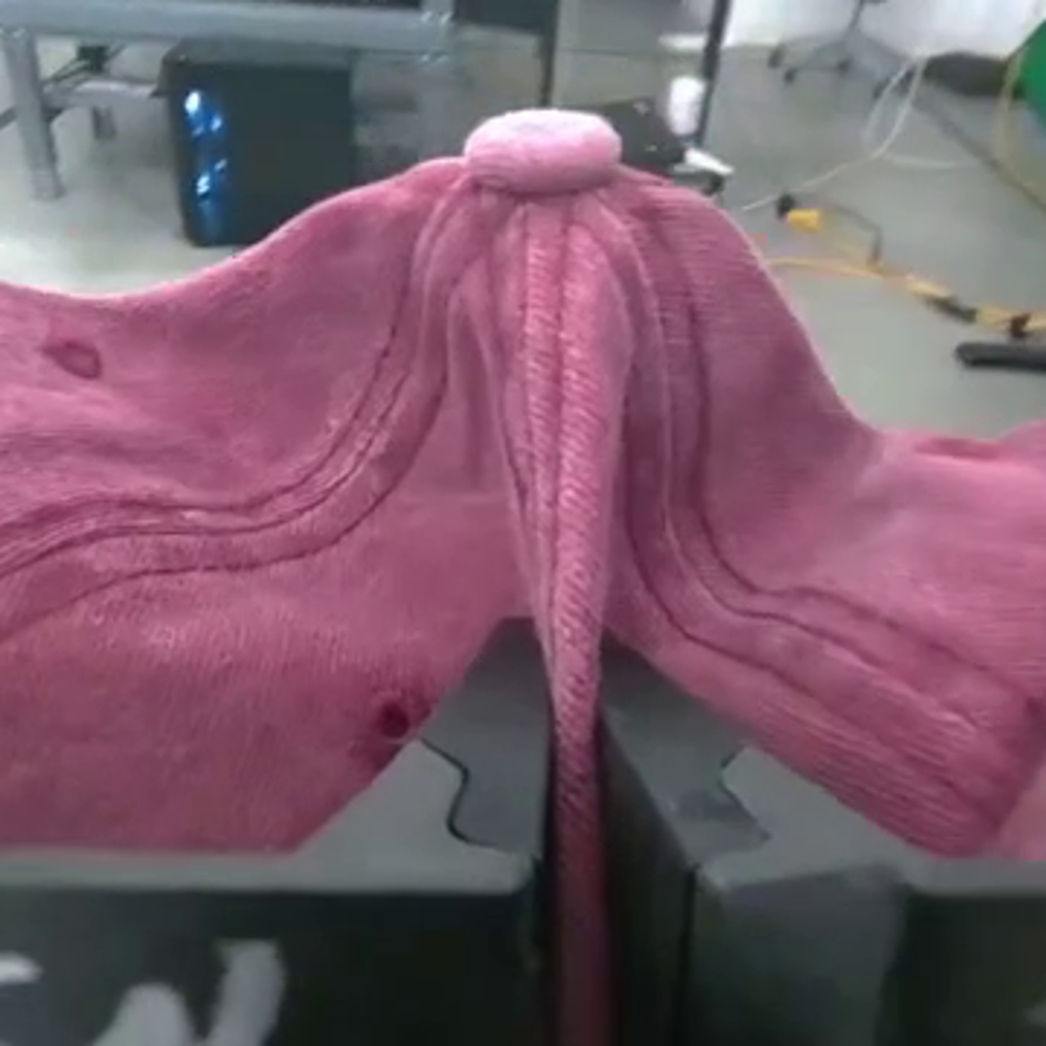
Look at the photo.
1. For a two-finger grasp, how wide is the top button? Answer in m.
0.011 metres
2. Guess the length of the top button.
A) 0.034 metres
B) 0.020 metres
B
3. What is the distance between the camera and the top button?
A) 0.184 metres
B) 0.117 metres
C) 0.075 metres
B
